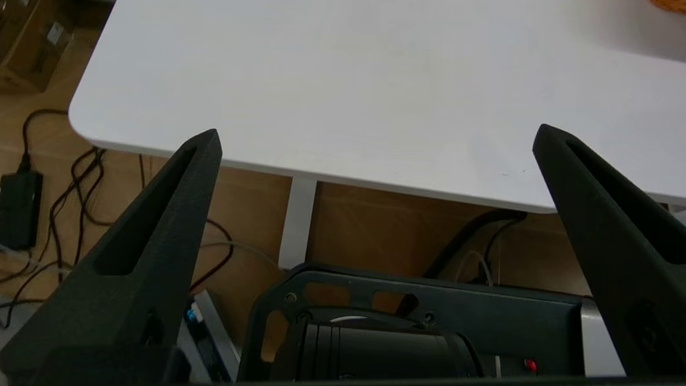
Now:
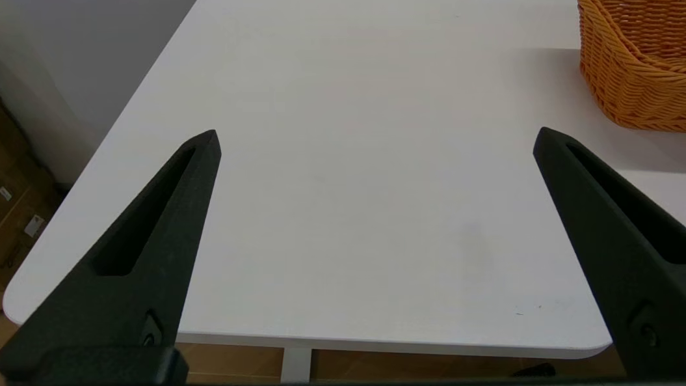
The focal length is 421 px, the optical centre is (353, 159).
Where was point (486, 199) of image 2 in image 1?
[500, 69]
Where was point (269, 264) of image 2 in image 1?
[296, 109]
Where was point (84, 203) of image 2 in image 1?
[125, 34]
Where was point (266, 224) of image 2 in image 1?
[294, 72]
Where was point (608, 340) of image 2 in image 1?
hidden
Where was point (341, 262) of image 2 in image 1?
[360, 114]
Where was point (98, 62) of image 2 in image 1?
out of view
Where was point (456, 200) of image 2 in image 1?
[472, 67]
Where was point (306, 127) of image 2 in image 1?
out of view
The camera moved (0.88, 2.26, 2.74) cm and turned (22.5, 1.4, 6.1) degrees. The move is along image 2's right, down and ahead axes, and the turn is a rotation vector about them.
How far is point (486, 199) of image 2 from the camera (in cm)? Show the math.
Same point in image 1: (500, 69)
Lens distortion: small
With the camera's turn undone = (500, 69) rotated by (-22.5, -1.4, -6.1) degrees = (485, 222)
Parallax in y = 222 - 199 = 23 px
Pixels from centre = 222 - 159 = 63 px
Depth = (focal length * move down - pixels from centre * move ahead) / parallax = (421 * 2.26 - 63 * 2.74) / 23 = (951.46 - 172.62) / 23 = 778.84 / 23 = 33.9 cm
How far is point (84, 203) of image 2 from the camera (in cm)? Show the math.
Same point in image 1: (125, 34)
Lens distortion: small
With the camera's turn undone = (125, 34) rotated by (-22.5, -1.4, -6.1) degrees = (114, 227)
Parallax in x = 114 - 84 = 30 px
Pixels from centre = 114 - 353 = -239 px
Depth = (focal length * move right - pixels from centre * move ahead) / parallax = (421 * 0.88 - (-239) * 2.74) / 30 = (370.48 - (-654.86)) / 30 = 1025.34 / 30 = 34.2 cm
